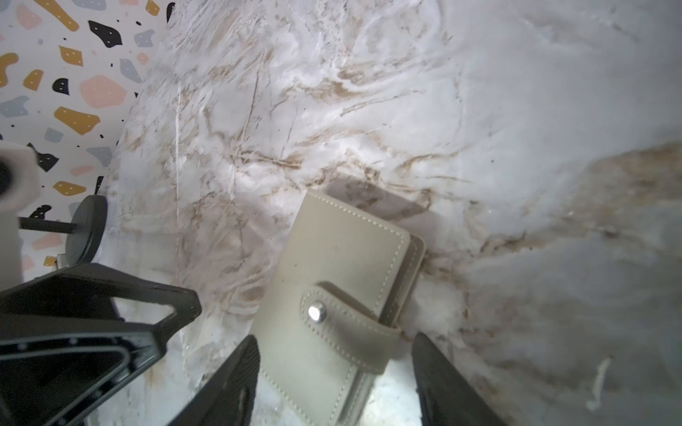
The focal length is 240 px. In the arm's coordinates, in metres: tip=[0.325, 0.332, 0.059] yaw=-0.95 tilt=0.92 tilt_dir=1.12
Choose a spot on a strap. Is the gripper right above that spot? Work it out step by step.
Strap: at (363, 340)
Spot straight below the gripper: (353, 340)
Gap right in the image ≈ 0.004 m
Gap up in the image ≈ 0.000 m
Image right, in the arm's axes = (cos(yaw), sin(yaw)) = (cos(-0.95), sin(-0.95)) = (0.582, -0.813)
Image up, in the arm's axes = (-sin(yaw), cos(yaw)) = (0.813, 0.582)
Move = gap right × image right + gap up × image up = 0.004 × (0.582, -0.813) + 0.000 × (0.813, 0.582) = (0.002, -0.003) m
New position = tip + move = (0.325, 0.332) + (0.002, -0.003) = (0.327, 0.329) m
Length of the move = √(0.002² + (-0.003)²) = 0.004 m
Lined up (within 0.02 m)? 0.004 < 0.02, so yes
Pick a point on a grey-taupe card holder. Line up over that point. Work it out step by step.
Grey-taupe card holder: at (325, 330)
Spot straight below the gripper: (353, 340)
Gap right in the image ≈ -0.015 m
Gap up in the image ≈ 0.003 m
Image right, in the arm's axes = (cos(yaw), sin(yaw)) = (cos(-0.95), sin(-0.95)) = (0.582, -0.813)
Image up, in the arm's axes = (-sin(yaw), cos(yaw)) = (0.813, 0.582)
Move = gap right × image right + gap up × image up = -0.015 × (0.582, -0.813) + 0.003 × (0.813, 0.582) = (-0.006, 0.014) m
New position = tip + move = (0.325, 0.332) + (-0.006, 0.014) = (0.319, 0.346) m
Length of the move = √((-0.006)² + 0.014²) = 0.015 m
Lined up already (within 0.02 m)? 0.015 < 0.02, so yes
